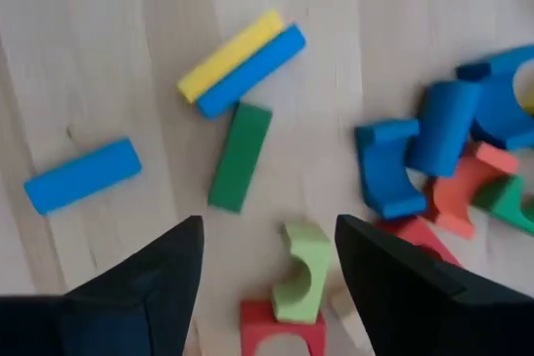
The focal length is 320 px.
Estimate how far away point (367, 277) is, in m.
0.085
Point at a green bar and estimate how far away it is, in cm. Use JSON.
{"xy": [239, 156], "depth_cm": 21.3}
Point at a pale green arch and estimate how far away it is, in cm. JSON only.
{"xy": [306, 271], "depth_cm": 22.9}
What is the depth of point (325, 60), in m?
0.216
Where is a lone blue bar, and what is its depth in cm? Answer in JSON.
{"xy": [82, 175], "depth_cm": 21.1}
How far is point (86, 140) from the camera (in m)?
0.221
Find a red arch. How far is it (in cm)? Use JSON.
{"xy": [274, 329], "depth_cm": 22.5}
